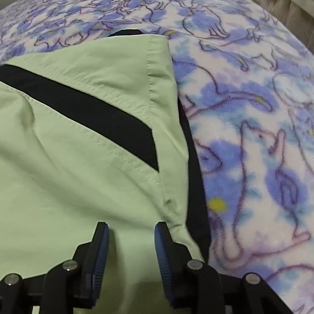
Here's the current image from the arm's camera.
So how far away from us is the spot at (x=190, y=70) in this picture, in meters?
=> ~0.192 meters
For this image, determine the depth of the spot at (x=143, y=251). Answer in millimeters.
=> ~113 millimeters
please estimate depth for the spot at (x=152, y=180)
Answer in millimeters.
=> ~123 millimeters
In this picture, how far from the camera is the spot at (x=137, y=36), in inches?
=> ~6.0 inches
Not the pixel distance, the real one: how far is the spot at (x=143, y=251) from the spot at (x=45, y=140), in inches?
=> ~4.2 inches
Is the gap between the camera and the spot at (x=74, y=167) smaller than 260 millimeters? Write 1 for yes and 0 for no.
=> 1
